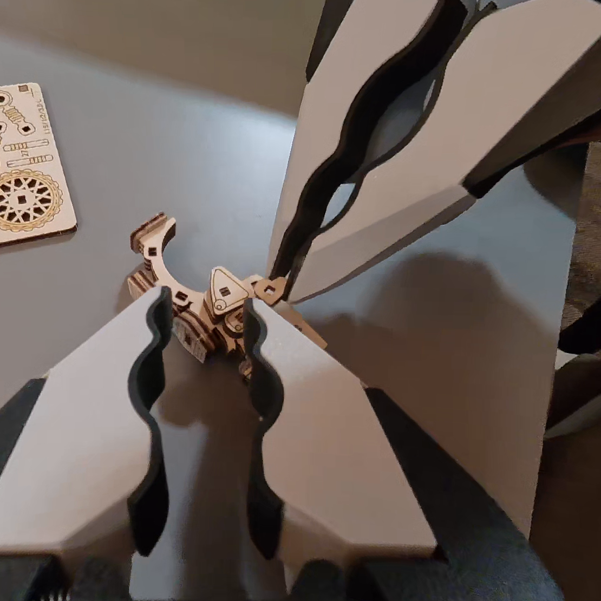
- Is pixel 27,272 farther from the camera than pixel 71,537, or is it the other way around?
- Pixel 27,272.
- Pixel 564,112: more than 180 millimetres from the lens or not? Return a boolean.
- False
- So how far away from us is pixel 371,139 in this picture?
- About 162 millimetres.
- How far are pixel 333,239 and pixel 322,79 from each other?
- About 49 millimetres.
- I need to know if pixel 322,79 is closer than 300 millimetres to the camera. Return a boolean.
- True
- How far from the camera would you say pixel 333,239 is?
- About 139 millimetres.
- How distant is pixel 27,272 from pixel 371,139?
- About 140 millimetres.
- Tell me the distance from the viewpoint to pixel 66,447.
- About 69 millimetres.
